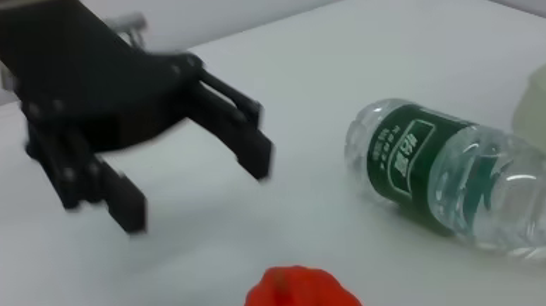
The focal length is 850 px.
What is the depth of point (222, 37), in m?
0.905
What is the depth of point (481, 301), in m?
0.432
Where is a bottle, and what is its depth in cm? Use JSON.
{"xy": [471, 181], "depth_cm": 44.8}
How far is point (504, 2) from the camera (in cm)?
82.1
